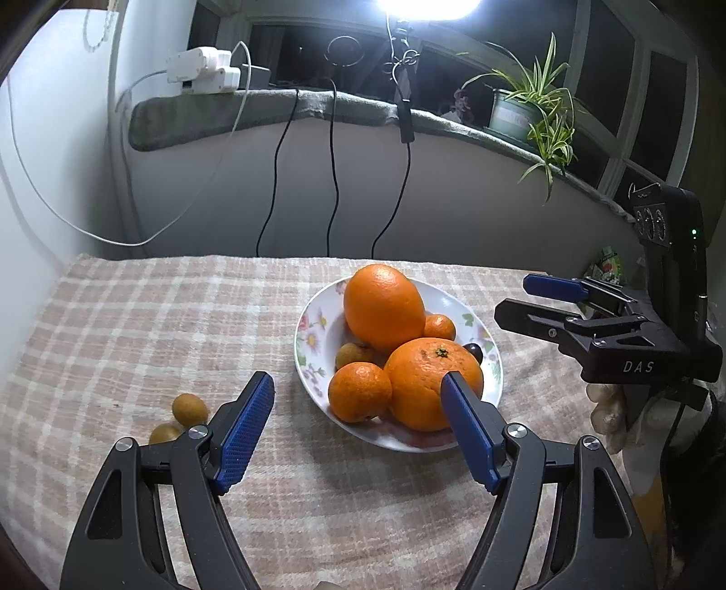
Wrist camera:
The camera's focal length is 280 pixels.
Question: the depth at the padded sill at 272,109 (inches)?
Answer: 12.4

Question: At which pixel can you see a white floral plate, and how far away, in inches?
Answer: 313,317, 9.0 inches

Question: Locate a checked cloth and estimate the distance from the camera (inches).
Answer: 158,327, 8.6 inches

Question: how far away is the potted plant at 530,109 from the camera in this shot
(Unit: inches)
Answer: 14.7

